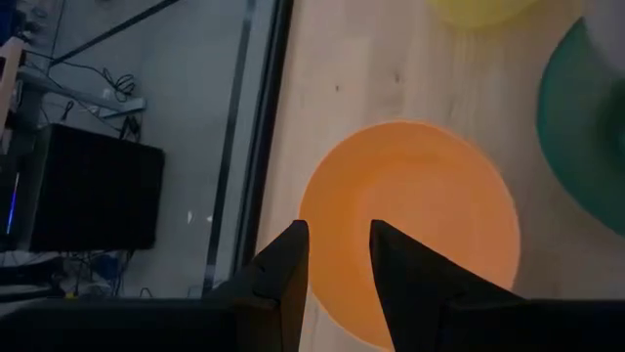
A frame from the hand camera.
- planar gripper move to the yellow bowl at x=470, y=14: 13.1 centimetres right; 9.9 centimetres up
- the orange bowl at x=402, y=175 offset left or right of the jaws: 7.1 centimetres right
